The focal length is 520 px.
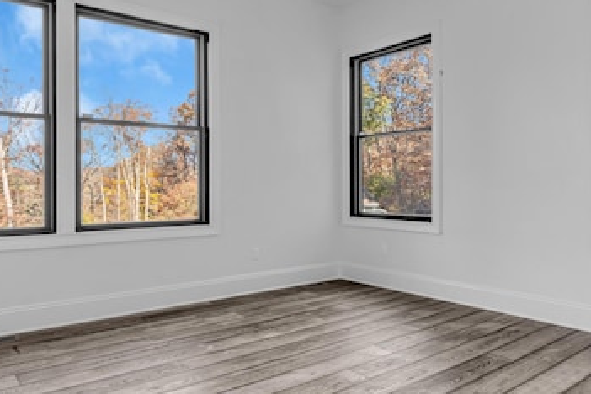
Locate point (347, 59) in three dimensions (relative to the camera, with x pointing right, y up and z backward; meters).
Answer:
(0.56, 1.45, -5.38)

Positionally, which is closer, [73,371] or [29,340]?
[73,371]

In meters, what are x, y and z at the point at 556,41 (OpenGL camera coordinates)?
(1.89, 1.12, -3.60)

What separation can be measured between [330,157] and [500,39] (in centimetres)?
213

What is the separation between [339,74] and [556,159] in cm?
254

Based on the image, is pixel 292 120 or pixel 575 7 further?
pixel 292 120

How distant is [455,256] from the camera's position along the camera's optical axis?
4337mm

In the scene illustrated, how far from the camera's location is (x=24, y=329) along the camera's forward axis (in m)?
3.70

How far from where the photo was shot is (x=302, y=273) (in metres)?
5.24

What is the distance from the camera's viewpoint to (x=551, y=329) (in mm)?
3510

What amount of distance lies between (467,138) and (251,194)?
201 centimetres

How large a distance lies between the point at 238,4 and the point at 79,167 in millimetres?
2059

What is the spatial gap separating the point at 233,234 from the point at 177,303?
30.7 inches

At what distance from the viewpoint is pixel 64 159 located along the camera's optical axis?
3884 millimetres

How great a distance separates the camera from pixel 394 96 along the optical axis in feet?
16.4

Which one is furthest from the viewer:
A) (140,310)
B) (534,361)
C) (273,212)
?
(273,212)

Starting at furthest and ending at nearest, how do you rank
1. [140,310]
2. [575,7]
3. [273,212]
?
[273,212] > [140,310] > [575,7]

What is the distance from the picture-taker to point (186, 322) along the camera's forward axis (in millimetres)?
3903

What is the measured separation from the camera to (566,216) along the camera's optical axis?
11.7 ft

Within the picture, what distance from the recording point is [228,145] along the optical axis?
4729mm

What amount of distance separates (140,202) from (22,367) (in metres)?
1.61

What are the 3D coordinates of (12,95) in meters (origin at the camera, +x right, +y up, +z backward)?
(-1.98, 0.72, -3.74)
